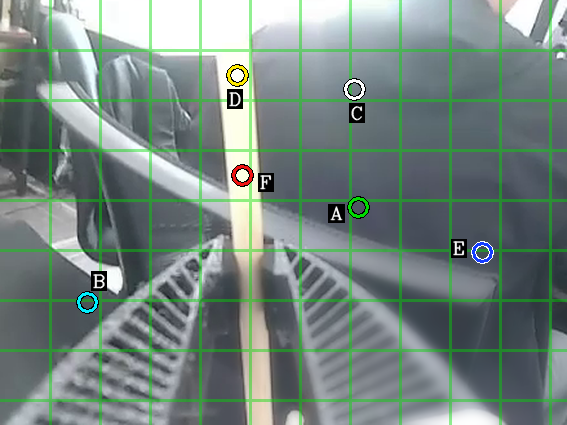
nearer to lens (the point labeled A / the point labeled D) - the point labeled D
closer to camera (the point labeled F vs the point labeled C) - the point labeled F
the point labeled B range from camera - 57.0 centimeters
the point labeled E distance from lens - 46.3 centimeters
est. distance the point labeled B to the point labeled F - 48.2 centimeters
